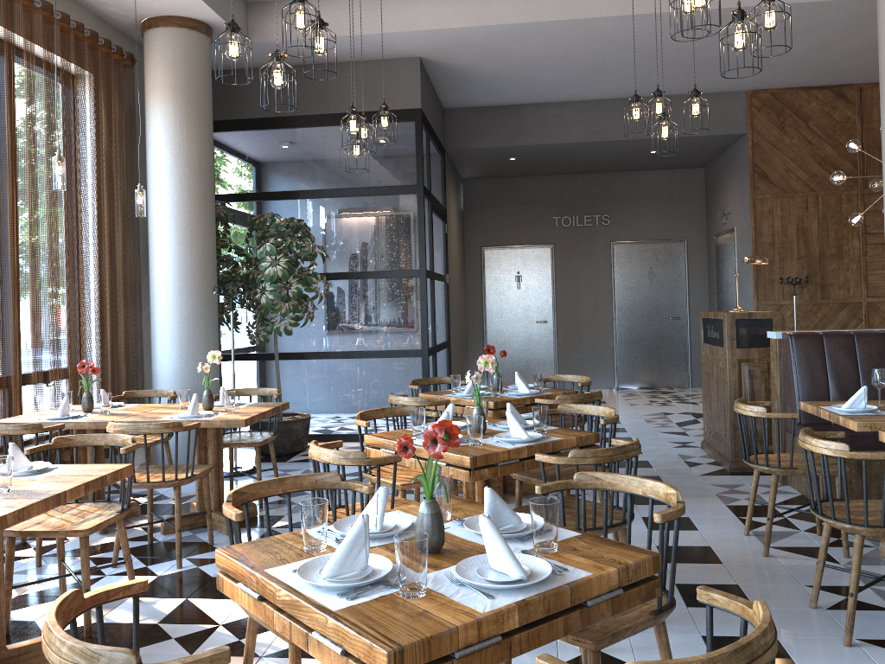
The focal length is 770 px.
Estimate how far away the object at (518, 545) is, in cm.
183.1
